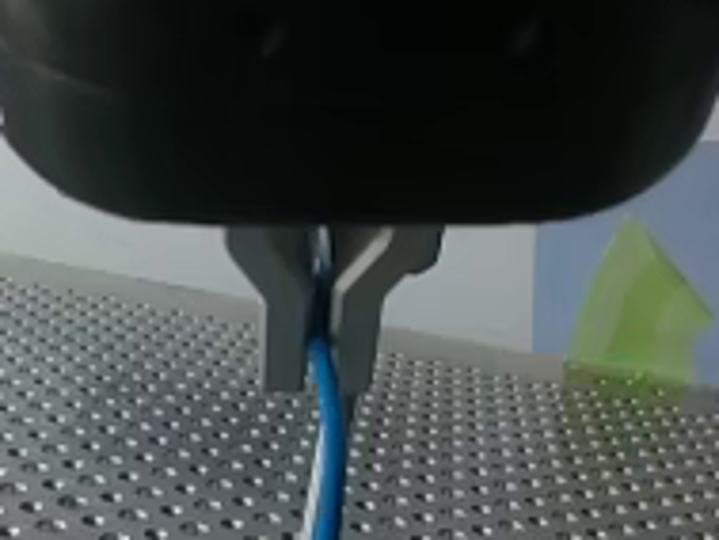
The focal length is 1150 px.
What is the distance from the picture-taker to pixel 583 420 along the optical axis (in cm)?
55.7

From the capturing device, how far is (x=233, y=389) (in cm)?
50.5

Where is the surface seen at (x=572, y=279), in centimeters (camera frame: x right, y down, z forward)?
(17.4, 0.9, 97.9)

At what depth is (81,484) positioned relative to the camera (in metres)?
0.37

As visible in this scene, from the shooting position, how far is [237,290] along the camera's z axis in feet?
3.72

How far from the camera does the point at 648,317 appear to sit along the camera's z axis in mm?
696

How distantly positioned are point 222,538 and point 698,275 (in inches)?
27.38

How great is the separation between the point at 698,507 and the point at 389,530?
145 mm

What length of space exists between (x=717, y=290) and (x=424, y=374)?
438 mm

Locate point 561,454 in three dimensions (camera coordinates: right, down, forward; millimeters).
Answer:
(84, 78, 497)

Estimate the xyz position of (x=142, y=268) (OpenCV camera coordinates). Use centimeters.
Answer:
(-21.6, -0.2, 114.2)

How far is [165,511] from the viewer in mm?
365

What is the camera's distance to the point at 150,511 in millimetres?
358

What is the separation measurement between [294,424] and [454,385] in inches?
5.01

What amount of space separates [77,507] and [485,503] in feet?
0.49

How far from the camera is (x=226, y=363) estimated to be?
1.785 ft

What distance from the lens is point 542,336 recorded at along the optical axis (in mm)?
937

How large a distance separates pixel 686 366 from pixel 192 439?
13.86 inches
